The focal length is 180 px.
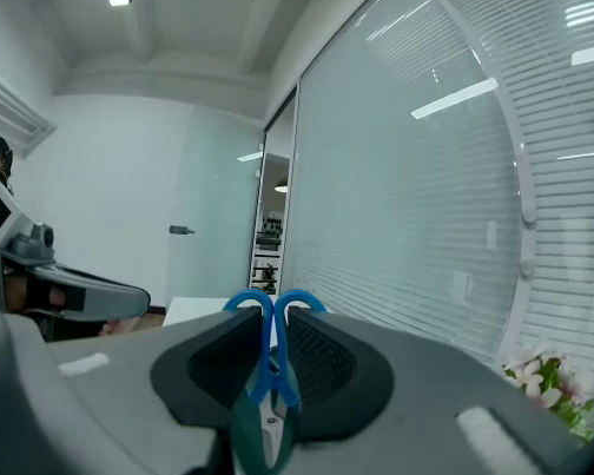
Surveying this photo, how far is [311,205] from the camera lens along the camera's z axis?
986mm

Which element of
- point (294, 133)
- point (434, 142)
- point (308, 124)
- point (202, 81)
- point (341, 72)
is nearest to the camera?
point (434, 142)

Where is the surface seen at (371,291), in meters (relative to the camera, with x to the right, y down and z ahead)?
(0.264, 0.192, 0.610)

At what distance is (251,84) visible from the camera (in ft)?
6.808

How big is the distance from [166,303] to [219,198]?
4.271 ft

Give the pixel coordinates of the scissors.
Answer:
(272, 378)

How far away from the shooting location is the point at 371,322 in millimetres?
591

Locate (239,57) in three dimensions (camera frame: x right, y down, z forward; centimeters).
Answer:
(-74.4, -255.9, 171.3)

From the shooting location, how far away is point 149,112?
4.306 ft

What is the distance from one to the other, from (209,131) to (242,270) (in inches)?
66.22

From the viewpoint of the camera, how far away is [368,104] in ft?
2.057

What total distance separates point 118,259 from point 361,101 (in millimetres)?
2438

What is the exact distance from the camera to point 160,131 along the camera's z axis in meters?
1.409

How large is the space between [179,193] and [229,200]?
545 millimetres

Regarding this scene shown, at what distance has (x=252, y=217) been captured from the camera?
81.97 inches

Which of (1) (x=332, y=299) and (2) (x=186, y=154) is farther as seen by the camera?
(2) (x=186, y=154)

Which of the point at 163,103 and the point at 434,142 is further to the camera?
the point at 163,103

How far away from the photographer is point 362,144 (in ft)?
2.195
